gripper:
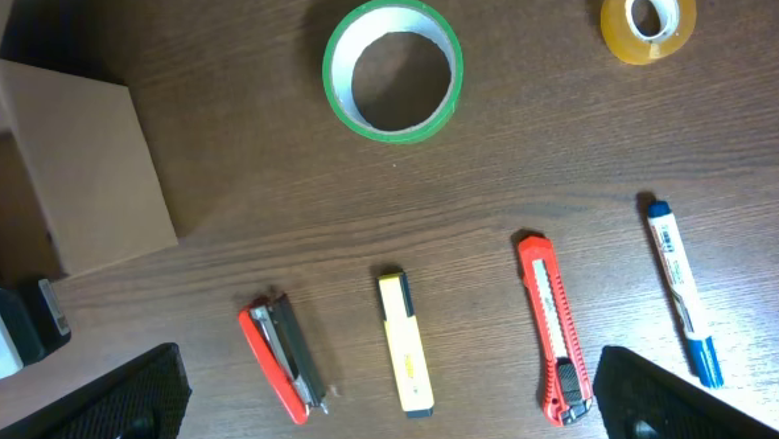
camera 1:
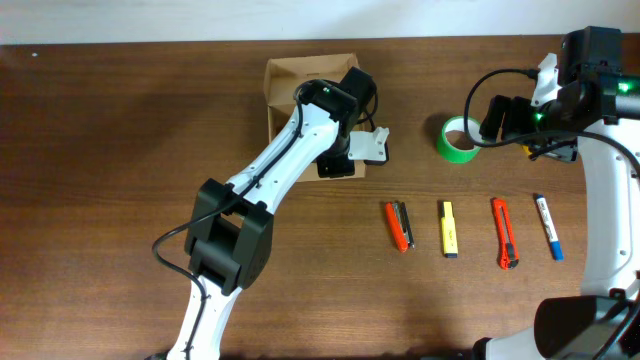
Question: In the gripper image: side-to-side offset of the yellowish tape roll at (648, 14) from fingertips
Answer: right by 17.2 centimeters

